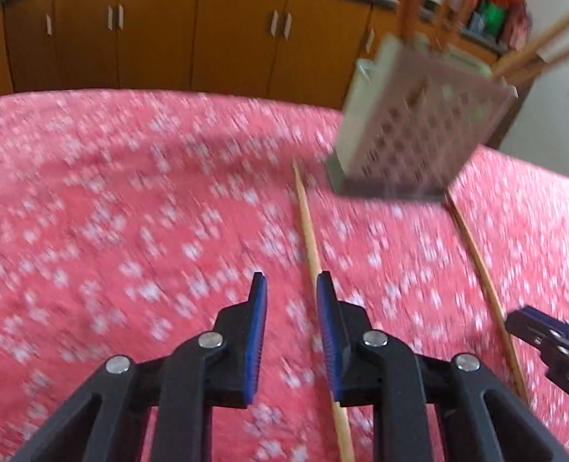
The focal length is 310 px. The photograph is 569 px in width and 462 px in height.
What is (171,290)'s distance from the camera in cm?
18.0

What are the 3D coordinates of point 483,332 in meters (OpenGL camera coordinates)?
(0.157, -0.084, -0.198)

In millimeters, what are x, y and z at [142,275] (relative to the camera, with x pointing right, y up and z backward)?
(-92, -30, -182)

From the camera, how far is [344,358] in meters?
0.076

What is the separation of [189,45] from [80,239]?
52.05 inches

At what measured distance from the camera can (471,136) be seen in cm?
23.0

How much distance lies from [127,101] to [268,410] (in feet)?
1.152

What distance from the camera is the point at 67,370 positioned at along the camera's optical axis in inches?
5.07

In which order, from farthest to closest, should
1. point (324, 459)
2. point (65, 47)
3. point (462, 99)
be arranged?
point (65, 47), point (462, 99), point (324, 459)

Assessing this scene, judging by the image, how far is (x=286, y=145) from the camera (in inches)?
12.01

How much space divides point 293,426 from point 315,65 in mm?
1456

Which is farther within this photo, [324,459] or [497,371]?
[497,371]

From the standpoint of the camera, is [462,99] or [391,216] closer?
[462,99]

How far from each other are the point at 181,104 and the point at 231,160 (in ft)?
0.395

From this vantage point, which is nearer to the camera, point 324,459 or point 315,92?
point 324,459

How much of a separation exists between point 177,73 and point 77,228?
1.355m

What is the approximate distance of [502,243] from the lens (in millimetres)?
276

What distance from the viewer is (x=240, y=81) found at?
4.380 feet

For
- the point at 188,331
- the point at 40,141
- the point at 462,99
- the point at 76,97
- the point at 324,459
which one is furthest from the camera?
the point at 76,97

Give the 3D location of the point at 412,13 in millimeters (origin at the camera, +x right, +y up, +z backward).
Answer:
(80, 133, -142)

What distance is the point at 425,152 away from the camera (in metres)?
0.241

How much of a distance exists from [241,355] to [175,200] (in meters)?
0.178

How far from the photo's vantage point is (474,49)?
116.9cm
